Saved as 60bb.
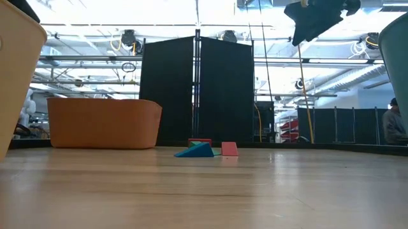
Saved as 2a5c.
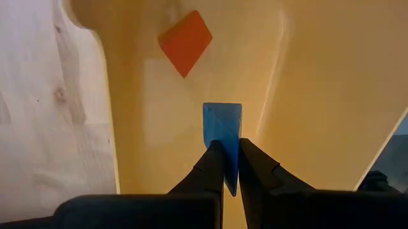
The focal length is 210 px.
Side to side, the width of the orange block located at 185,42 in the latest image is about 4.5 centimeters.
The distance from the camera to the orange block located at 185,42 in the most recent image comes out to 18.6 centimeters.
